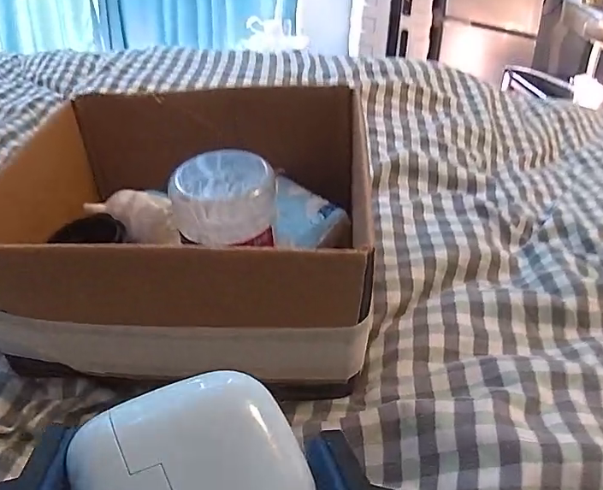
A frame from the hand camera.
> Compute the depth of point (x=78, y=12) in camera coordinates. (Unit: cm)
I'd say 202.6 centimeters.
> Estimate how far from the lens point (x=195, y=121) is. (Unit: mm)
It's about 386 millimeters away.
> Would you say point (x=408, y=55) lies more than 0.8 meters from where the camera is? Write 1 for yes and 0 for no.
1
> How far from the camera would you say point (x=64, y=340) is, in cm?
26.1 centimeters.
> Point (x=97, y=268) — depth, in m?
That's 0.230 meters.
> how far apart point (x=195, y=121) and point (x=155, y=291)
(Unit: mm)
That's roughly 189 millimeters.
